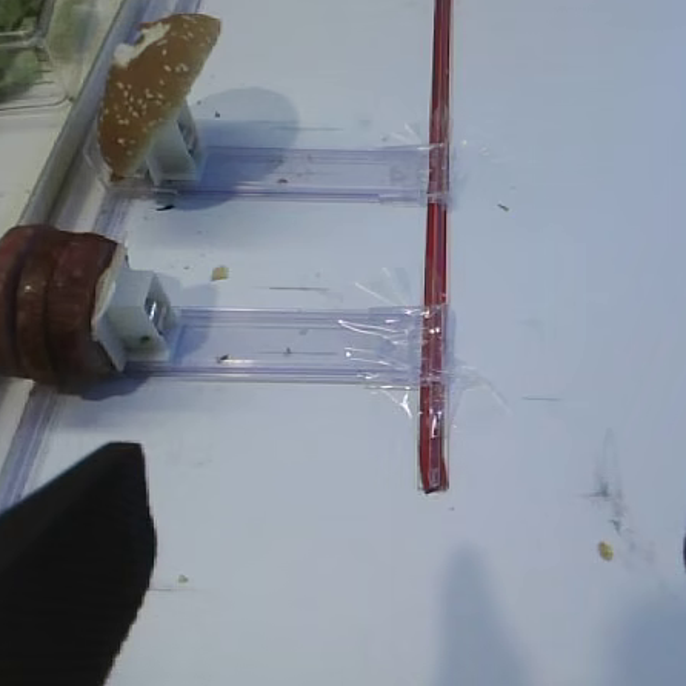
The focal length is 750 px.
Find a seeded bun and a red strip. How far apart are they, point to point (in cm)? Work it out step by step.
Seeded bun: at (156, 71), depth: about 32.5 cm
Red strip: at (436, 263), depth: about 36.6 cm
Gap across the image: about 14.6 cm
Depth gap = 36.6 - 32.5 = 4.1 cm
Total distance = sqrt(gap across the image^2 + depth gap^2) = sqrt(14.6^2 + 4.1^2) = 15.2 cm
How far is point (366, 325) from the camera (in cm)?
34.4
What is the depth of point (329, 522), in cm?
29.1
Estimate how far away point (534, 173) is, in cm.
40.1
